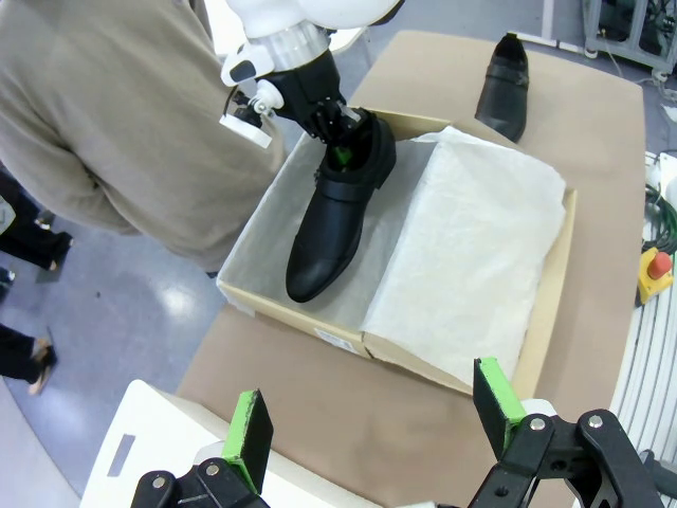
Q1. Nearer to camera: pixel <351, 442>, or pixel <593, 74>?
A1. pixel <351, 442>

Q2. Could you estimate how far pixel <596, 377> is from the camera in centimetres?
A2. 41.9

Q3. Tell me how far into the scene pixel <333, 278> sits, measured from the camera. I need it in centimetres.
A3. 50.1

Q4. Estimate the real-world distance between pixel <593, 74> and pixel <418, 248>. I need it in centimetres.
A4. 62.3

